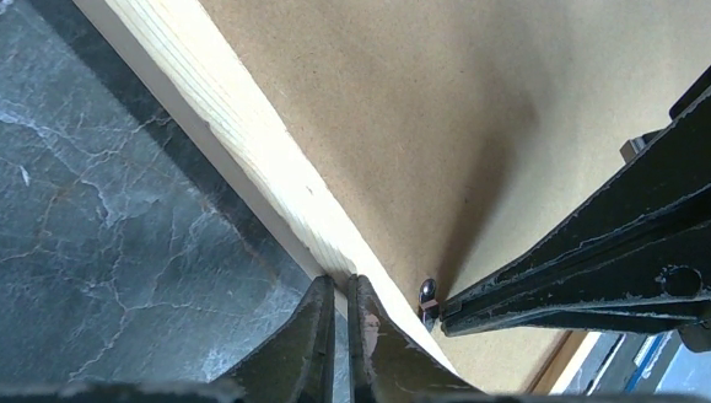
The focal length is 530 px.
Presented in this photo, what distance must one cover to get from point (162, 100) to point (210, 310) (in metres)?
0.058

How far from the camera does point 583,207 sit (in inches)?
6.16

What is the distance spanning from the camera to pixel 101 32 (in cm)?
10.9

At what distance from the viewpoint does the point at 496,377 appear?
0.239 m

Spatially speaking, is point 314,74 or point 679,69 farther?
point 679,69

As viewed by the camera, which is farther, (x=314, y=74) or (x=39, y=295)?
(x=314, y=74)

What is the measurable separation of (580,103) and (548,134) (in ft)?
0.085

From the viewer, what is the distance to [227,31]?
0.400 feet

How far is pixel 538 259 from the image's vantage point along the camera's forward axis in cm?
16.5

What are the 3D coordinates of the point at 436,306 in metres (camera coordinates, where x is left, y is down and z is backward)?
(-0.030, 0.039, -0.198)

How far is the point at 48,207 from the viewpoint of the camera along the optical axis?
0.365 feet

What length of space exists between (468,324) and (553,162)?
91 millimetres

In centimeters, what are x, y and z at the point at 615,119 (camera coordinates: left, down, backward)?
(-12.6, -4.0, -26.0)

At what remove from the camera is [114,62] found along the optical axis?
0.370 ft

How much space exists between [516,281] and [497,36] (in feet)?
0.280

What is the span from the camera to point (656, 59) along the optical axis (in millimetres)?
274

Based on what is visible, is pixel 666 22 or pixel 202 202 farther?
pixel 666 22

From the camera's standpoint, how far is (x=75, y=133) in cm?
11.1

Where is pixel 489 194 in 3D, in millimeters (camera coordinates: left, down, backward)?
(-51, -2, -206)

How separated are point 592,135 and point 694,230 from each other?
0.417ft

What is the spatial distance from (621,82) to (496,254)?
111mm

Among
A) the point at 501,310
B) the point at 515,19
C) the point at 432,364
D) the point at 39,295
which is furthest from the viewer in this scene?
the point at 515,19

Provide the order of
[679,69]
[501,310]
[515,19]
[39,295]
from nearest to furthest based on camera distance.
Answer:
[39,295], [501,310], [515,19], [679,69]
